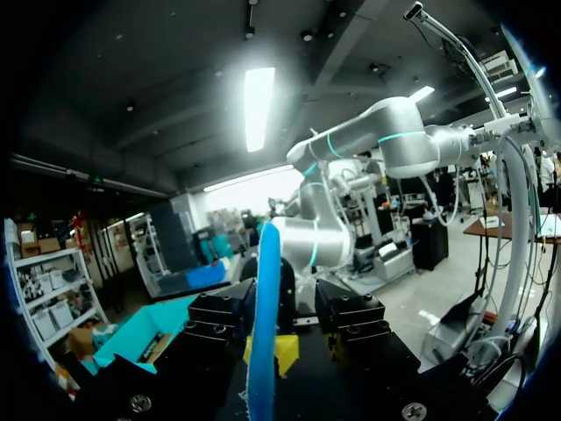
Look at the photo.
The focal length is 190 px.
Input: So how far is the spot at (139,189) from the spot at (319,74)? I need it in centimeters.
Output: Roughly 484 cm in a straight line.
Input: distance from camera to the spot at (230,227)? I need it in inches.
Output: About 219 in.
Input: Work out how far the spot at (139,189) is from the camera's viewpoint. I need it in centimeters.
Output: Its depth is about 372 cm.
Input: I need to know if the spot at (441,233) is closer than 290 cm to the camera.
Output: yep
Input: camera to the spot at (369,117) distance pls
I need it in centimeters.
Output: Maybe 35 cm.
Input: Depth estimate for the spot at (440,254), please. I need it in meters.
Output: The depth is 1.61 m.
